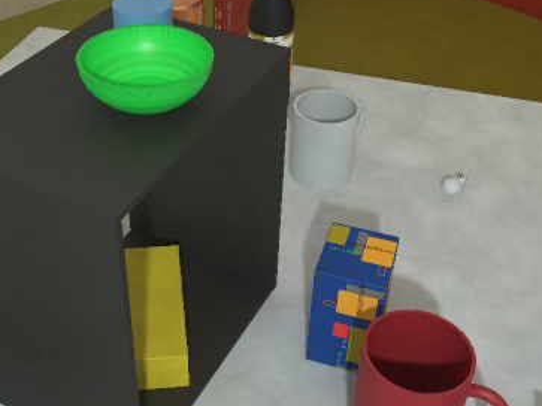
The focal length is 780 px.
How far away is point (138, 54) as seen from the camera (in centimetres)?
58.7

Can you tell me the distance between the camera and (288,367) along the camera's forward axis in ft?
2.382

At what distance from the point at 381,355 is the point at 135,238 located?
318mm

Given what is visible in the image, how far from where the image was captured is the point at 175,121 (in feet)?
1.786

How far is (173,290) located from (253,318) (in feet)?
0.292

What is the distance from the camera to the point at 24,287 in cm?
55.1

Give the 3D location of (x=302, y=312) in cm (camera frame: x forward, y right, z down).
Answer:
(78.0, 3.1, 10.9)

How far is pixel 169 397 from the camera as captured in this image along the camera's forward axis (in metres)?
0.686

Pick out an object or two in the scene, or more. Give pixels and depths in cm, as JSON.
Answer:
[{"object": "bowl", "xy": [145, 66], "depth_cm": 58.7}, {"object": "box", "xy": [348, 293], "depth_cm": 66.7}, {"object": "mug", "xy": [324, 142], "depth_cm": 89.3}]

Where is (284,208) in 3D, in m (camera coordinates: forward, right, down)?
(0.906, 0.015, 0.006)

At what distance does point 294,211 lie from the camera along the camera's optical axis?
903 mm

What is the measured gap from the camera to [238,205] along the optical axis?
0.758m

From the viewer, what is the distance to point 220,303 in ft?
2.546
